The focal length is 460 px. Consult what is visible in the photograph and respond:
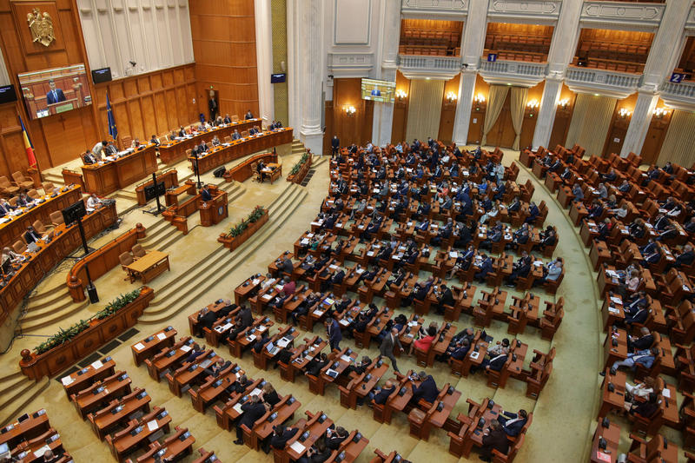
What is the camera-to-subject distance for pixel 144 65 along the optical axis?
20.2 metres

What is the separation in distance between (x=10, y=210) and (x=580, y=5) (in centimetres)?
2419

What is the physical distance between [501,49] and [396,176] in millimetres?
10909

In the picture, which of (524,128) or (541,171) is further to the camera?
(524,128)

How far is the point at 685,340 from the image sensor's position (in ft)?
35.6

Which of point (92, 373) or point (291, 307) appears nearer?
point (92, 373)

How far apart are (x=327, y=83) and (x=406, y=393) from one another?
18283 millimetres

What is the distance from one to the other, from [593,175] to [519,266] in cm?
788

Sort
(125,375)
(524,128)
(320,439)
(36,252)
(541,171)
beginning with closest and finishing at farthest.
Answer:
1. (320,439)
2. (125,375)
3. (36,252)
4. (541,171)
5. (524,128)

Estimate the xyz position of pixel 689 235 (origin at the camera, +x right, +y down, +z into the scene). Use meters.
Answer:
(10.58, 0.13, 14.35)

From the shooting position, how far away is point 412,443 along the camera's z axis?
9.12 meters

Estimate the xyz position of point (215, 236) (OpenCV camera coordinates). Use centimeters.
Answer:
(-441, 17, 1552)

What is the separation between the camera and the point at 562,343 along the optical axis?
11312mm

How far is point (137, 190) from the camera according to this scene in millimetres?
15531

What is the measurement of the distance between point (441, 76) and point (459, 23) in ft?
10.6

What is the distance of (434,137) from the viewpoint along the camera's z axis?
26.7 meters

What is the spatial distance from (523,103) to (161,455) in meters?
23.3

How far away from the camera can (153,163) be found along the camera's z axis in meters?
17.6

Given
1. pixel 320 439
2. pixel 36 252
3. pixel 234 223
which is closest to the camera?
pixel 320 439

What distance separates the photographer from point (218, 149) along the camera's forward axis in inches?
760

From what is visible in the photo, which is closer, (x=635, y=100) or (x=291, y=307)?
(x=291, y=307)

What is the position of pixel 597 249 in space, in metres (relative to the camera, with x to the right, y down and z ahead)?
(7.49, 0.55, 13.91)

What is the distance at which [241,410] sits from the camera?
9047 mm
